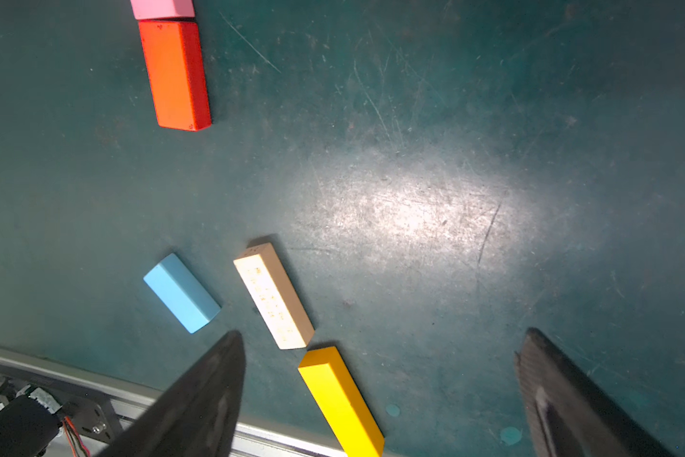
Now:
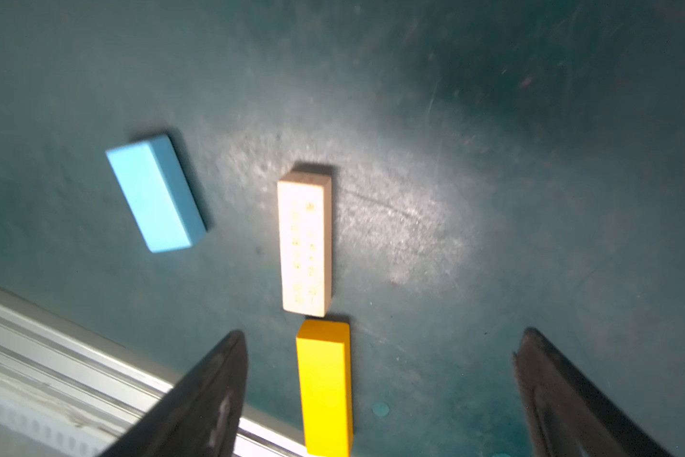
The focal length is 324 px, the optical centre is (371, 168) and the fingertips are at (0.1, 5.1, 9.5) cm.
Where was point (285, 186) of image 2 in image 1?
[238, 262]
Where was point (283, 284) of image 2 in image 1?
[271, 330]
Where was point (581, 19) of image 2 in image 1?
[360, 67]
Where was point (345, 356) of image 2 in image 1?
[337, 372]
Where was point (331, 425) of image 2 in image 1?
[355, 431]
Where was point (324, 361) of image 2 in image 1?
[323, 380]
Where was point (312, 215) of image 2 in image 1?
[262, 276]
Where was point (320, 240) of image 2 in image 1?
[276, 291]
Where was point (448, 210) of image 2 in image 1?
[354, 237]
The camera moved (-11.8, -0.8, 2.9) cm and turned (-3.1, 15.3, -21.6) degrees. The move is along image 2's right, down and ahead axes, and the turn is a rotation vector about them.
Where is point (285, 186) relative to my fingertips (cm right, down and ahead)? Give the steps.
Same point in image 1: (238, 262)
Lens distortion: small
Corrected for the turn = (238, 262) rotated by (3.1, -15.3, 21.6) degrees = (97, 176)
Disparity in x = 97 - 285 = -188 px
Pixels from centre = 97 - 371 = -274 px
Depth = (focal length * move right - pixels from centre * move ahead) / disparity = (324 * (-11.8) - (-274) * 2.9) / (-188) = (-3823.2 - (-794.6)) / (-188) = -3028.6 / (-188) = 16.1 cm
Right of the camera = (x - centre x) * depth / focal length = (285 - 371) * 16.1 / 324 = -4.3 cm
Down from the camera = (y - centre y) * depth / focal length = (186 - 168) * 16.1 / 324 = 0.9 cm
Offset = (right, down, depth) - fingertips = (-4.3, 0.9, 16.1) - (0.1, 5.1, 9.5) = (-4.4, -4.2, 6.6) cm
Would closing now pinch that exact spot? no
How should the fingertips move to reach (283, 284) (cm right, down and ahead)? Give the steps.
Same point in image 1: (271, 330)
Lens distortion: small
Corrected for the turn = (271, 330) rotated by (3.1, -15.3, 21.6) degrees = (111, 261)
Disparity in x = 111 - 283 = -172 px
Pixels from centre = 111 - 371 = -260 px
Depth = (focal length * move right - pixels from centre * move ahead) / disparity = (324 * (-11.8) - (-260) * 2.9) / (-172) = (-3823.2 - (-754)) / (-172) = -3069.2 / (-172) = 17.8 cm
Right of the camera: about -4.8 cm
Down from the camera: about 5.9 cm
Offset = (right, down, depth) - fingertips = (-4.8, 5.9, 17.8) - (0.1, 5.1, 9.5) = (-4.9, 0.8, 8.3) cm
Would closing now pinch that exact spot? no
